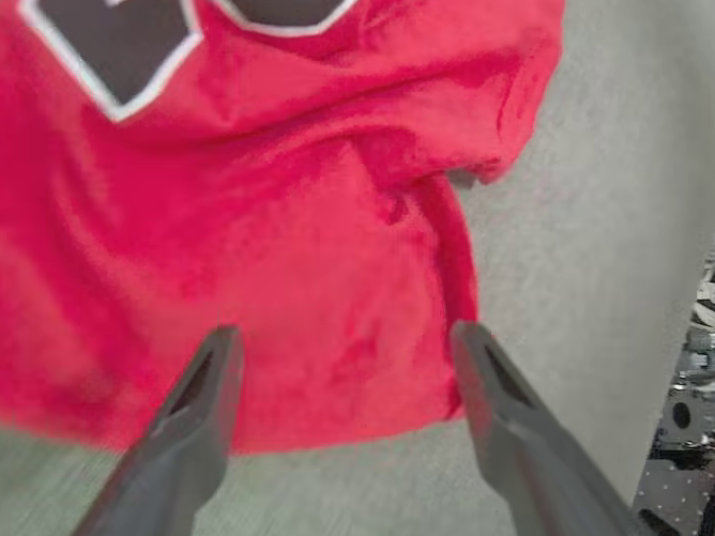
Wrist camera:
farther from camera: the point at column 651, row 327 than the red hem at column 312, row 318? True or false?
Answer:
True
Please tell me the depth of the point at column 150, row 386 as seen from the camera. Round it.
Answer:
Around 14 cm
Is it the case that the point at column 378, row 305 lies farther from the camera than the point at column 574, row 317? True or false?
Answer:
False
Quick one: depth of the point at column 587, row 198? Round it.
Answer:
Around 23 cm
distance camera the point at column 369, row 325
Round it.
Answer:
Around 17 cm
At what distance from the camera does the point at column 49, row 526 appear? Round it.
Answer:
Around 13 cm
